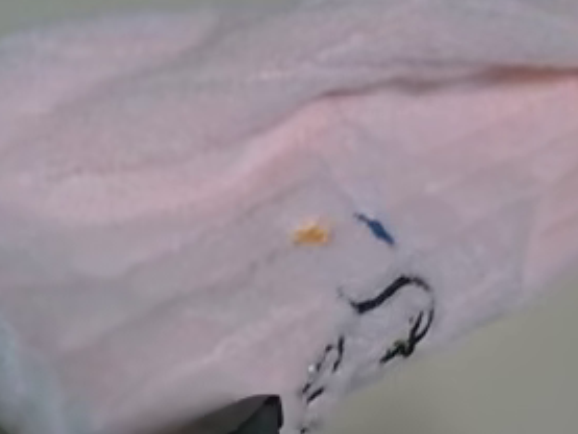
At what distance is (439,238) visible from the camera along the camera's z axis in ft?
0.651

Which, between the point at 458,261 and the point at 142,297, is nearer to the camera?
the point at 142,297

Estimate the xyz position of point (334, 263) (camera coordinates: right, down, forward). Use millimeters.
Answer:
(10, 10, 175)

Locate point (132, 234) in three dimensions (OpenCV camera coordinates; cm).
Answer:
(-2.9, 0.4, 16.3)

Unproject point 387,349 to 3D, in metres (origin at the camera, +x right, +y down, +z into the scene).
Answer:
(0.021, 0.029, 0.180)

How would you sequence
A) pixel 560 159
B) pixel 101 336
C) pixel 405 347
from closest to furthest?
pixel 101 336 → pixel 405 347 → pixel 560 159

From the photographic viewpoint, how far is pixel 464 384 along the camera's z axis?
0.209 meters

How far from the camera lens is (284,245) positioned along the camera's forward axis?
6.83 inches

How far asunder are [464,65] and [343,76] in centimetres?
4.0

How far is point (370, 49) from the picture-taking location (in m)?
0.202

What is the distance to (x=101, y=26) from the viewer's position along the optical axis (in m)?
0.183

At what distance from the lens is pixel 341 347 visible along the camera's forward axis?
16.9 centimetres

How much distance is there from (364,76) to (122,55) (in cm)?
5.6

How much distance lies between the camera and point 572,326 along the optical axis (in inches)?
9.35

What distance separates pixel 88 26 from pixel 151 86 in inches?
0.74

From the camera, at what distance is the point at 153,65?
0.182 m

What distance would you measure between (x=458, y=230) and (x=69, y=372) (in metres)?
0.105

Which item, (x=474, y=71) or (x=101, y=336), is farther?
(x=474, y=71)

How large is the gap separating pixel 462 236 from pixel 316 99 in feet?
0.158

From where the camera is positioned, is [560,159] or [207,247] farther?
[560,159]

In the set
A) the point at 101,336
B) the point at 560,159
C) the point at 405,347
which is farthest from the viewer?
the point at 560,159

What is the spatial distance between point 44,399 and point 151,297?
0.099 ft

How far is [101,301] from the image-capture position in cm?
14.8
